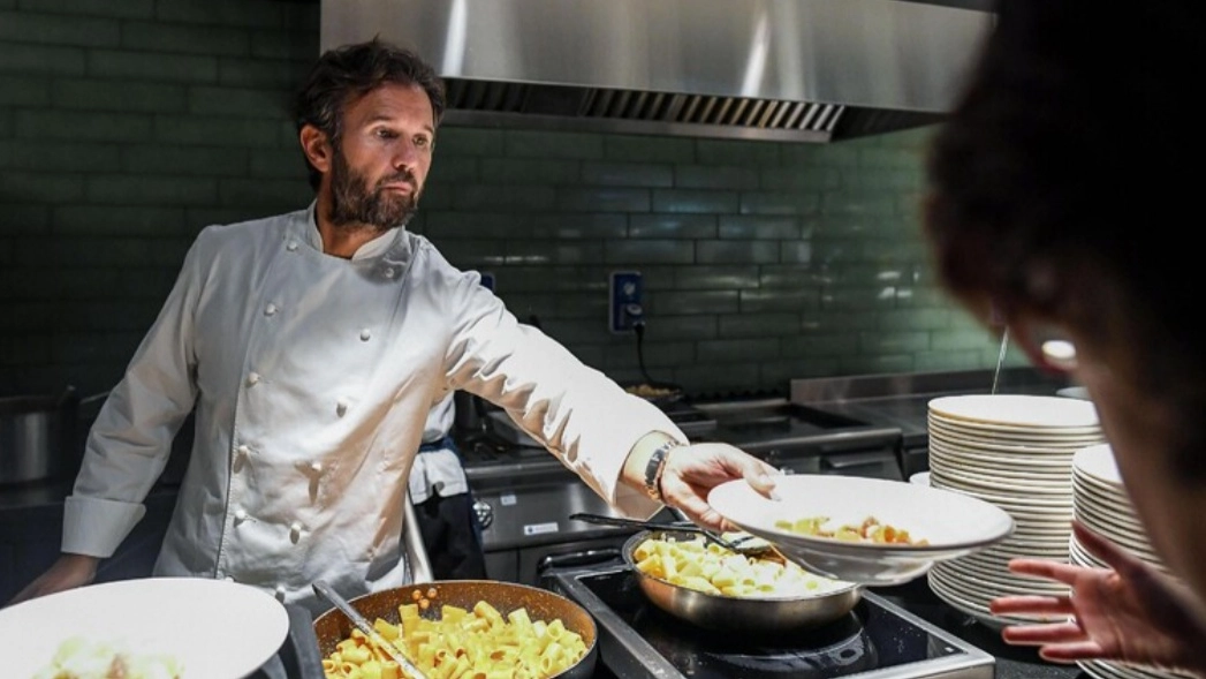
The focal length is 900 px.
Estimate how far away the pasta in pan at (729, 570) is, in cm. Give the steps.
Edges: (641, 541), (840, 590)
Physical size ≈ 33.4 cm
Size in the image = sqrt((840 - 641)^2 + (590 - 541)^2) = 205 px
Distance from the camera = focal length * physical size / size in the image = 900 * 33.4 / 205 = 146.6 cm
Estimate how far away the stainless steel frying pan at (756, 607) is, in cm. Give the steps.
Edges: (623, 545), (847, 615)
Physical size ≈ 34.9 cm
Size in the image = sqrt((847 - 623)^2 + (615 - 545)^2) = 235 px
Distance from the camera = focal length * physical size / size in the image = 900 * 34.9 / 235 = 133.7 cm
